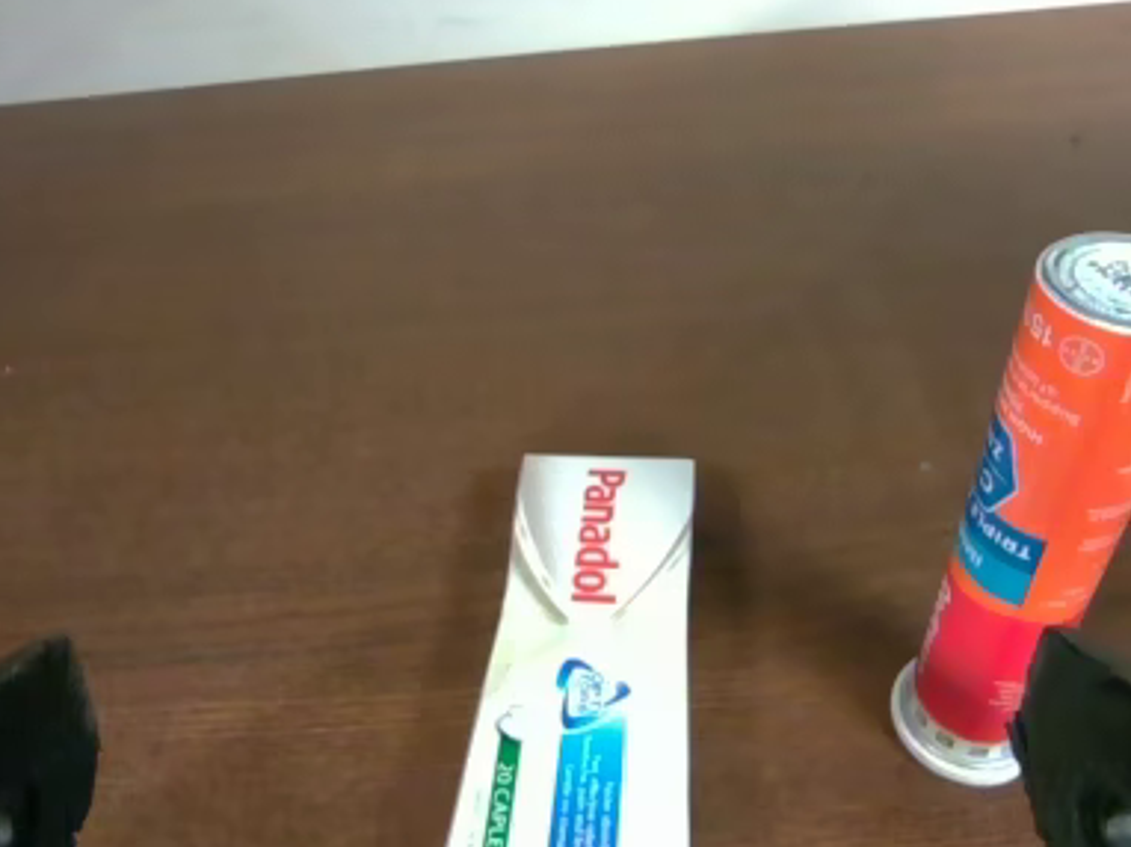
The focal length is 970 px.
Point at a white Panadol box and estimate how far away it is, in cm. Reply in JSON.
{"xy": [572, 798], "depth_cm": 20.4}
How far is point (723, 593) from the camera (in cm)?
27.5
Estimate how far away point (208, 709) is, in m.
0.259
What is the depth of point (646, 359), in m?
0.357
